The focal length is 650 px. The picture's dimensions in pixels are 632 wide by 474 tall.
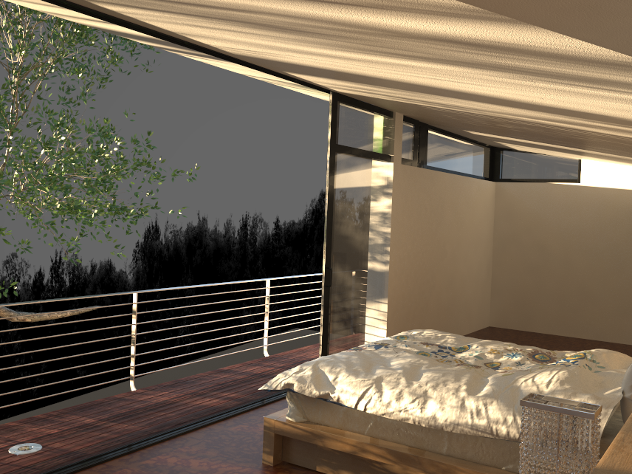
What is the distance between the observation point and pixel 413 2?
2135 millimetres

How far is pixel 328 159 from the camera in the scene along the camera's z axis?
5476 millimetres

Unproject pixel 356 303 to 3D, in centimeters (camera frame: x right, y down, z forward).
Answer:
(38, 61, 598)

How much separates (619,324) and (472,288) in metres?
1.83

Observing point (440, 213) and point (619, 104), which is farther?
point (440, 213)

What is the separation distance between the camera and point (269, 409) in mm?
4839

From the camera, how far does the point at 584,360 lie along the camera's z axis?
12.5ft

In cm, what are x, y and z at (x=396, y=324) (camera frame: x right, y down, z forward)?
(81, 88, 657)

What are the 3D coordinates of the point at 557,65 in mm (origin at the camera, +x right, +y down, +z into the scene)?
(1024, -726, 2693)

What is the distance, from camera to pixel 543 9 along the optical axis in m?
2.00

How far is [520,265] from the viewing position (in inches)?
339

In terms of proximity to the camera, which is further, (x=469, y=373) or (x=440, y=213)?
(x=440, y=213)

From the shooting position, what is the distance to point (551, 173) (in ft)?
27.7

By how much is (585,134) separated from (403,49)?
284 centimetres

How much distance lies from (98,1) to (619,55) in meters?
2.42

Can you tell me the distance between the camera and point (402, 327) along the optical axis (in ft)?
21.9

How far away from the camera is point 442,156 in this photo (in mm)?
7517

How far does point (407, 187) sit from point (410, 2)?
4.54 metres

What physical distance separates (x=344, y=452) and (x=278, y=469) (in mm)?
408

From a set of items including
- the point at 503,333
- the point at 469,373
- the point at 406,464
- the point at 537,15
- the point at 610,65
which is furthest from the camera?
the point at 503,333

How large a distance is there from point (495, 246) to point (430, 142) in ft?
7.47

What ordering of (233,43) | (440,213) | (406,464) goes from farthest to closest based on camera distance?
(440,213) > (233,43) > (406,464)

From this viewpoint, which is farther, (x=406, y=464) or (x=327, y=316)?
(x=327, y=316)
